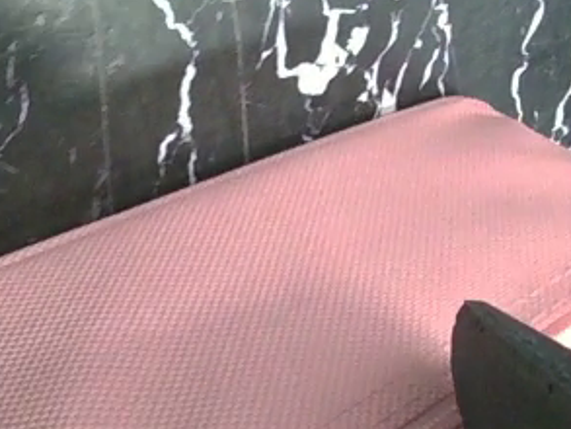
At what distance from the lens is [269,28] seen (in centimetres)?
19.5

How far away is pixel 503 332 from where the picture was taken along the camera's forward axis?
0.416 ft

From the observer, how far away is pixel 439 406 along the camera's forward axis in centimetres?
14.9

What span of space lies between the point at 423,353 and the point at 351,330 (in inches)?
0.54

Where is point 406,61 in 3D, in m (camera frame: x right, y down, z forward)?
(0.033, -0.042, 0.237)

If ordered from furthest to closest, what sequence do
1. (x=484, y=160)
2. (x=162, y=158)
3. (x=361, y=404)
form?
(x=484, y=160) > (x=162, y=158) > (x=361, y=404)

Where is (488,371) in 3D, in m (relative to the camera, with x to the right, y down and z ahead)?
(0.031, 0.024, 0.131)

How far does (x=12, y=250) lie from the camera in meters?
0.17

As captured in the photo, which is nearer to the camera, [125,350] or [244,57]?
[125,350]

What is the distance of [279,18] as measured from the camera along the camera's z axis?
19.6cm

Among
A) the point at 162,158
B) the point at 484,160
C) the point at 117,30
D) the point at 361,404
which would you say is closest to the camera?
the point at 361,404

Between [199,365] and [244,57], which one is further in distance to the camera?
[244,57]

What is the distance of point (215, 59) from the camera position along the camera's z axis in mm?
188

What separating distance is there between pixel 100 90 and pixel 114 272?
0.04 m

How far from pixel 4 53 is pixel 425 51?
12.8 centimetres

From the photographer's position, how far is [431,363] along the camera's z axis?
0.15 meters

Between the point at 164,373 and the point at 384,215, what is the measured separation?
0.07m

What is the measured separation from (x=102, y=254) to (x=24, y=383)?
3.5 centimetres

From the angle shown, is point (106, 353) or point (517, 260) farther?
point (517, 260)

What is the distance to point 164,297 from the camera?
0.16 metres

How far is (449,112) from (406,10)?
30 millimetres

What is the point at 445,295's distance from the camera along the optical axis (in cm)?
16.9

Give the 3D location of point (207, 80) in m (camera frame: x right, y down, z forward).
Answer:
(-0.018, -0.030, 0.190)
